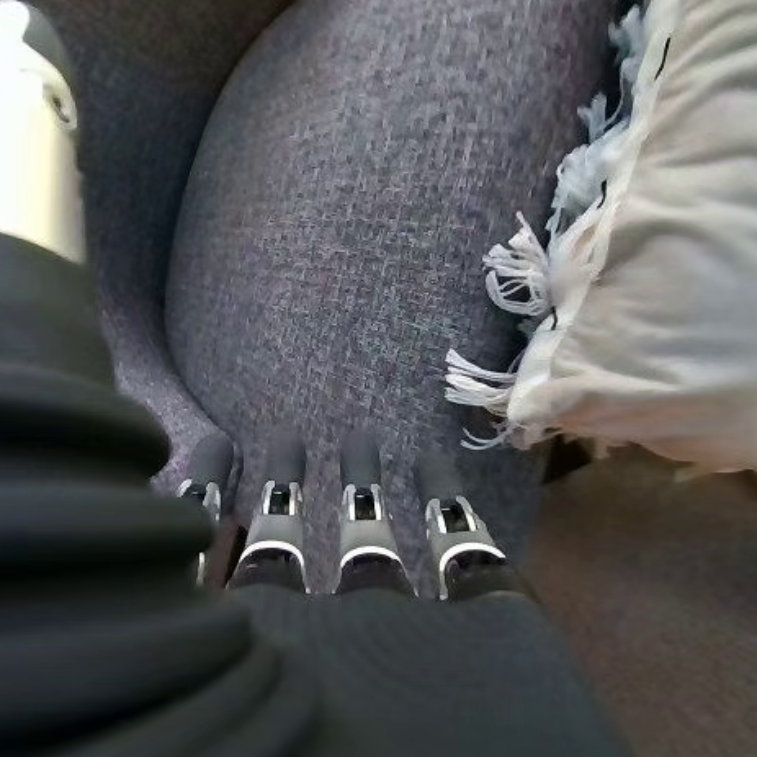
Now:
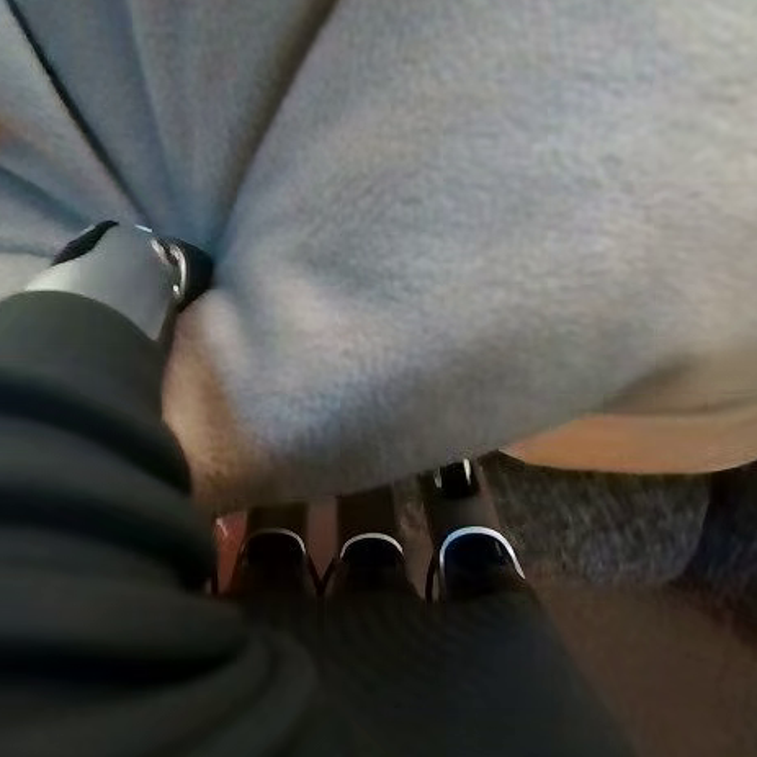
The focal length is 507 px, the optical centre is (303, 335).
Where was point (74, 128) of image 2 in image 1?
out of view
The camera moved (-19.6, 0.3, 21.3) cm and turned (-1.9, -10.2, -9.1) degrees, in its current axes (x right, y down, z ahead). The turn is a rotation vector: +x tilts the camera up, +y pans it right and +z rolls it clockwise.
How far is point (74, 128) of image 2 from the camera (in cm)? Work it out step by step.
Same point in image 1: out of view, so can't triangulate
Estimated depth ~ 9.1 cm
